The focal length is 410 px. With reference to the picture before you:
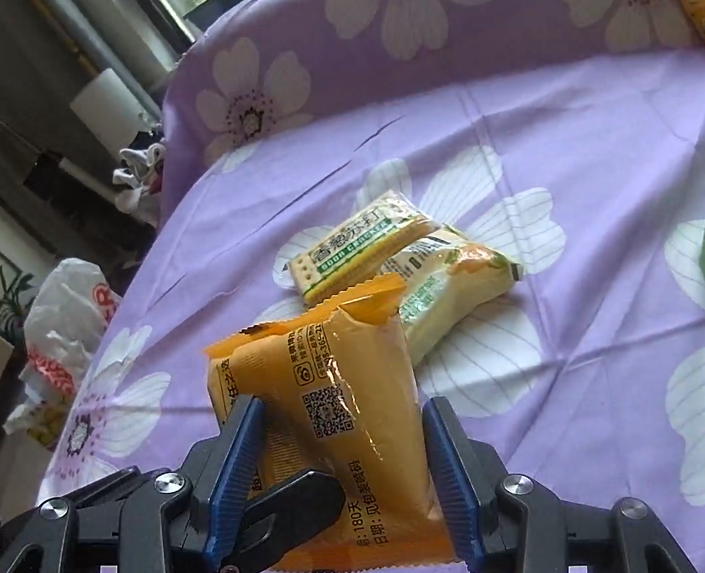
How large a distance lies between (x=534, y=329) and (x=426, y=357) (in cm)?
6.4

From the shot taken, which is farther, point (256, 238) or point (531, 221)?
point (256, 238)

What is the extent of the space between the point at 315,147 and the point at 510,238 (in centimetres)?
28.2

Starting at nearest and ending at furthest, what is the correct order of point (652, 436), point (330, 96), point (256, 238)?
1. point (652, 436)
2. point (256, 238)
3. point (330, 96)

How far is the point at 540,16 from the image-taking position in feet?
1.228

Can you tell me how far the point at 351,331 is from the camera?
112mm

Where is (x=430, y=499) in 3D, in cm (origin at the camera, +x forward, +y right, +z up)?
(10.0, 2.2, -5.8)

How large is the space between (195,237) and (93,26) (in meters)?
1.088

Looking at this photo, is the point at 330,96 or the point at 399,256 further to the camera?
the point at 330,96

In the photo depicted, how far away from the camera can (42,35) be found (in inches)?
32.13

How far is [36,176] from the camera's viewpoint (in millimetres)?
976

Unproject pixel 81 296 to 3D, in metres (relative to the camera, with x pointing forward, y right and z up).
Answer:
(0.653, -0.511, -0.015)

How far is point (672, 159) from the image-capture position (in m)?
0.213

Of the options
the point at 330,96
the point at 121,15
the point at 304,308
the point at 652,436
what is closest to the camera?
the point at 652,436

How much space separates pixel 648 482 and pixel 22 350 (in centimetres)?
225.3

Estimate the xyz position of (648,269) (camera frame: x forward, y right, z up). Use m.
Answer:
(0.190, 0.170, 0.011)

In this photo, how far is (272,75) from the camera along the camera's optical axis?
21.17 inches

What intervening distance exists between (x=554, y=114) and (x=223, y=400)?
1.115 ft

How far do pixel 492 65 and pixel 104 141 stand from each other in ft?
3.438

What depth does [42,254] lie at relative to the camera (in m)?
1.886

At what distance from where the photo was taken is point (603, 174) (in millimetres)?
245

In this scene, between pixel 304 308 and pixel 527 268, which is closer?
pixel 527 268

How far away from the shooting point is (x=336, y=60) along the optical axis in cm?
49.4
